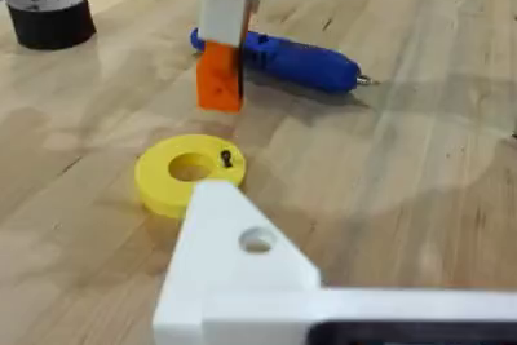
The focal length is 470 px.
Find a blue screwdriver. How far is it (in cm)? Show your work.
Position in the image: (310, 66)
Opposite edges: (302, 85), (312, 47)
Size in the image = √((312 - 302)² + (85 - 47)²) = 39 px
True size ≈ 4.4 cm
Distance from the camera = focal length · true size / size in the image = 470 · 4.4 / 39 = 53.0 cm
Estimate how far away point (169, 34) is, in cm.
61.5
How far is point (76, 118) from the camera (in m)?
0.455
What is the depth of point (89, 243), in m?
0.339
